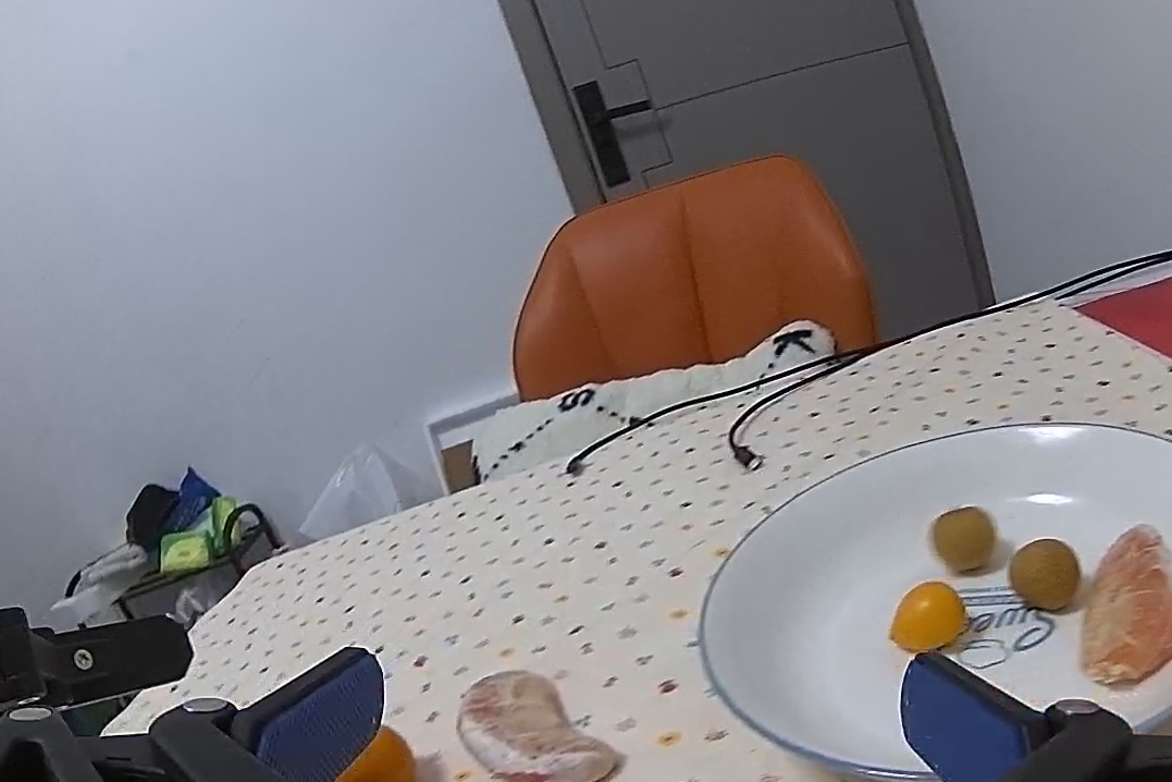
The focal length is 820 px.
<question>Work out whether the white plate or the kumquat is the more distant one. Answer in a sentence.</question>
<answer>The white plate is the farther one.</answer>
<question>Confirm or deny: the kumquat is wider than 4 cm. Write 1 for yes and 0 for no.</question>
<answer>0</answer>
